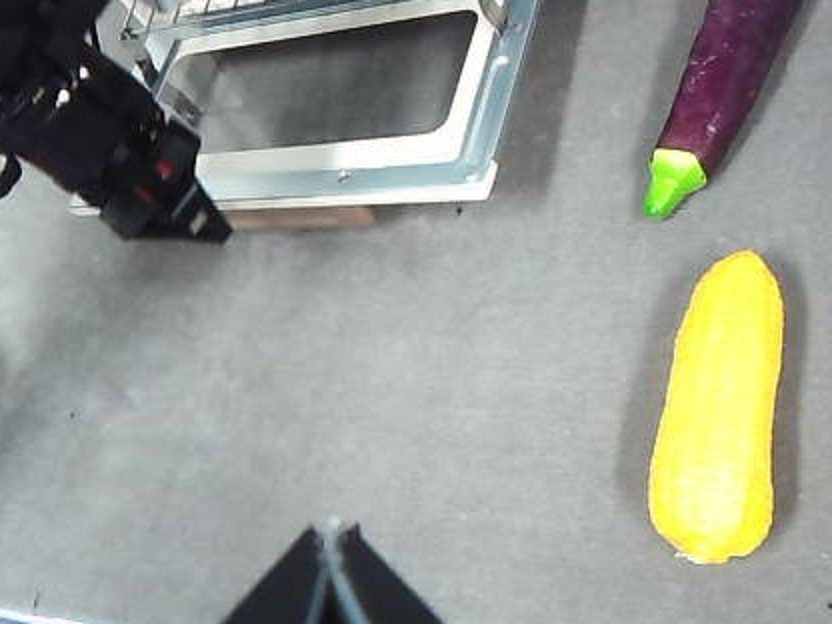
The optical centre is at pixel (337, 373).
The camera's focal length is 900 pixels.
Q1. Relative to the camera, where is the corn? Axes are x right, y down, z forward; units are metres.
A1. 0.144, 0.034, 0.349

